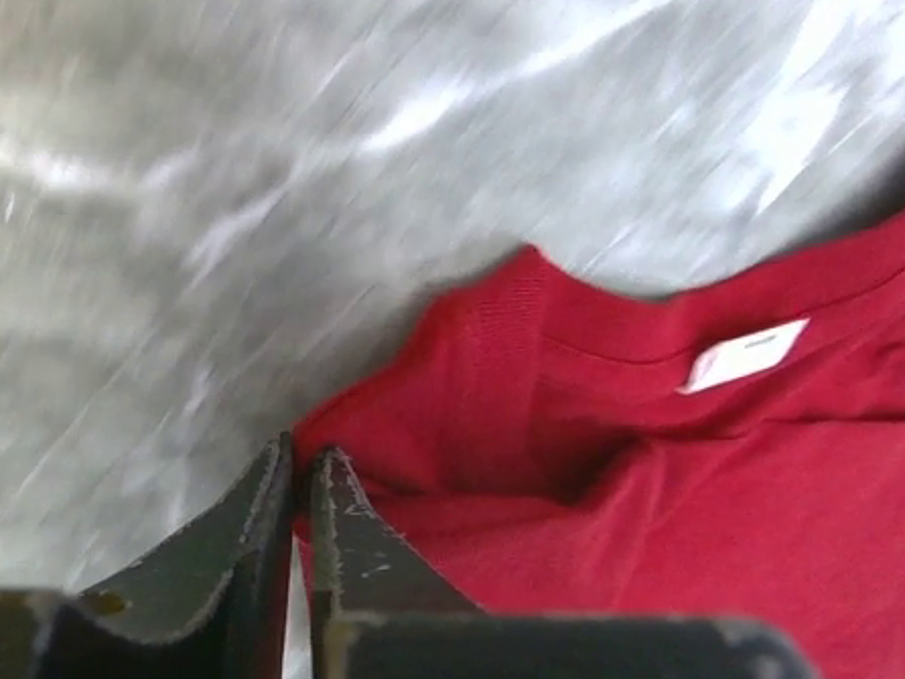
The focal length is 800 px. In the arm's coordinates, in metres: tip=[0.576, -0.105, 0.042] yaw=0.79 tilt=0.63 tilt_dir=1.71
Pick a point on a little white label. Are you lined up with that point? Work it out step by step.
Little white label: at (747, 355)
Spot straight below the gripper: (266, 412)
Gap right in the picture ≈ 0.127 m
Gap up in the picture ≈ -0.001 m
Picture right, in the arm's axes = (cos(yaw), sin(yaw)) = (cos(0.79), sin(0.79)) = (0.704, 0.710)
Picture up, in the arm's axes = (-sin(yaw), cos(yaw)) = (-0.710, 0.704)
Move = gap right × picture right + gap up × picture up = 0.127 × (0.704, 0.710) + (-0.001) × (-0.710, 0.704) = (0.090, 0.089) m
Target = tip + move = (0.576, -0.105) + (0.090, 0.089) = (0.666, -0.016) m
Distance to move = √(0.090² + 0.089²) = 0.127 m
Lined up (within 0.02 m)? 0.127 ≥ 0.02, so no
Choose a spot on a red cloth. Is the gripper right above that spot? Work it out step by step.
Red cloth: at (806, 497)
Spot straight below the gripper: (266, 412)
Gap right in the picture ≈ 0.170 m
Gap up in the picture ≈ -0.057 m
Picture right, in the arm's axes = (cos(yaw), sin(yaw)) = (cos(0.79), sin(0.79)) = (0.704, 0.710)
Picture up, in the arm's axes = (-sin(yaw), cos(yaw)) = (-0.710, 0.704)
Move = gap right × picture right + gap up × picture up = 0.170 × (0.704, 0.710) + (-0.057) × (-0.710, 0.704) = (0.160, 0.081) m
Target = tip + move = (0.576, -0.105) + (0.160, 0.081) = (0.736, -0.024) m
Distance to move = √(0.160² + 0.081²) = 0.179 m
Lined up (within 0.02 m)? 0.179 ≥ 0.02, so no
